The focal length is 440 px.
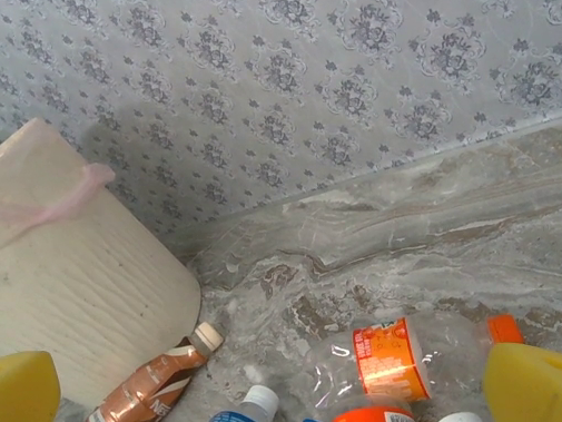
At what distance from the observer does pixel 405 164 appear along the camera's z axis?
0.544 meters

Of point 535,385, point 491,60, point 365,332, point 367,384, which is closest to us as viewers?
point 535,385

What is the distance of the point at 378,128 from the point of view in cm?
53.0

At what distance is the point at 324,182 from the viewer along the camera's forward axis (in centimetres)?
62.2

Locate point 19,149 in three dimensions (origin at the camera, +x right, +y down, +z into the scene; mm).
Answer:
(-254, -59, 409)

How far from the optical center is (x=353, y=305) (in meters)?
0.432

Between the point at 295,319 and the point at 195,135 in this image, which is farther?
the point at 195,135

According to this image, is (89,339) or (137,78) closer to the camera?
(89,339)

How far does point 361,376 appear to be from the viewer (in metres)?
0.317

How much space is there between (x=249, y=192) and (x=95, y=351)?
32.7cm

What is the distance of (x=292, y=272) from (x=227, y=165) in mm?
214

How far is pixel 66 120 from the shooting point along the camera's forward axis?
0.674 metres

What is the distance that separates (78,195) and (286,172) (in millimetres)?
289

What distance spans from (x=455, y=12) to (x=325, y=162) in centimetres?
24.4

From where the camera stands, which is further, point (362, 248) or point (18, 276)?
point (362, 248)

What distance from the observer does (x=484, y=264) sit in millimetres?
377

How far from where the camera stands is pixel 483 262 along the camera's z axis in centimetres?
37.9

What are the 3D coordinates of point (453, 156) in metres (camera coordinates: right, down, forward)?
(0.192, -0.061, 0.489)

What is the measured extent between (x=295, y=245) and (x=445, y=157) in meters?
0.205

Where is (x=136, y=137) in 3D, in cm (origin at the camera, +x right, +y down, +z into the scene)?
(-22.3, -11.3, 66.0)

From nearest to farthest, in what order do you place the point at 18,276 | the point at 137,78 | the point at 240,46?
the point at 18,276, the point at 240,46, the point at 137,78

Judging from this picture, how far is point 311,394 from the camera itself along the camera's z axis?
0.392 meters

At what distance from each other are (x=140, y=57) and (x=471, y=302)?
0.467 metres
